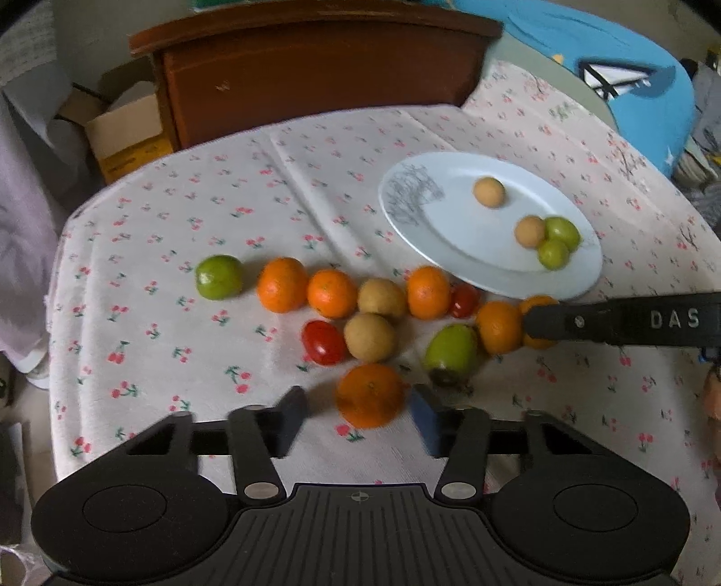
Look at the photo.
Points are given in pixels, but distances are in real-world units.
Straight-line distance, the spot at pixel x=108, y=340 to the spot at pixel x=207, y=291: 0.081m.
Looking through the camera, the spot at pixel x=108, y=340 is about 0.175m away.
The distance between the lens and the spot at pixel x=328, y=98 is 0.361m.
